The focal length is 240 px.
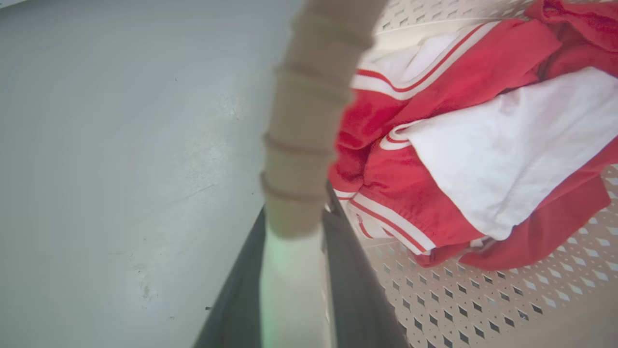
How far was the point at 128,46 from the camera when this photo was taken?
26.0 centimetres

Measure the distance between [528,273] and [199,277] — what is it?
366mm

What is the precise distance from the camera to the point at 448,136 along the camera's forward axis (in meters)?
0.160

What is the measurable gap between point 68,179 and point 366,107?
0.365 metres

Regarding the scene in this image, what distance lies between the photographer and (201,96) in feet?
0.948

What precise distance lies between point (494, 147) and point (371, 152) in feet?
0.284

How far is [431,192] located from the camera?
0.173 meters

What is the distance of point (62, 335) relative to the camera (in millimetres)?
313

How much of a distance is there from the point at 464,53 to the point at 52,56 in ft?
1.346

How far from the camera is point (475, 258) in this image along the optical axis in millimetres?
200

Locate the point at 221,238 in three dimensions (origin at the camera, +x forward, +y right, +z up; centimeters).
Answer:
(31.3, -11.6, -9.6)

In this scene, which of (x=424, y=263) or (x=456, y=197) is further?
(x=424, y=263)

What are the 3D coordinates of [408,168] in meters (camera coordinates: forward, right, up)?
(0.170, 0.072, -0.002)

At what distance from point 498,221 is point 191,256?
13.29 inches

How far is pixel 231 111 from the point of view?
0.986 ft

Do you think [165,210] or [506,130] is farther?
[165,210]

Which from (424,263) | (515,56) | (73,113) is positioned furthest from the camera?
(73,113)

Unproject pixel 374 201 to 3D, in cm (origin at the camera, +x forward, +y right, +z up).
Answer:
(18.4, 5.1, -2.8)

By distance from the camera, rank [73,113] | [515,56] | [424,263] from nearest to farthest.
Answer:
[515,56], [424,263], [73,113]

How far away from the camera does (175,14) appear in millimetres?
261

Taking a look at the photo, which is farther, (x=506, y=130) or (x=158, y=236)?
(x=158, y=236)

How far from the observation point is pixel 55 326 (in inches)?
12.22

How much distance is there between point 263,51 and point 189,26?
0.088 m
